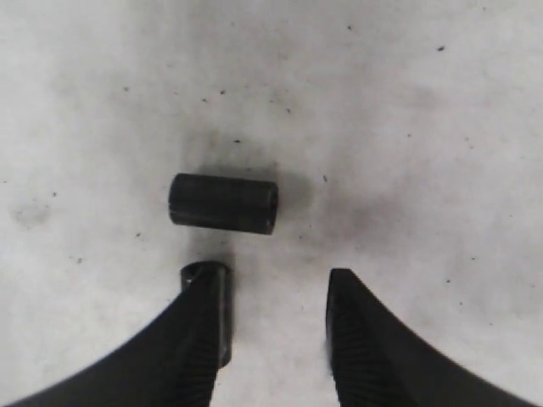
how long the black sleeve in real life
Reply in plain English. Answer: About 1.4 in.
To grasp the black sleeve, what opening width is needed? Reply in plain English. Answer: It's about 0.7 in across.
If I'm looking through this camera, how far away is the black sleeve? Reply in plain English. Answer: It's roughly 5.5 in from the lens.
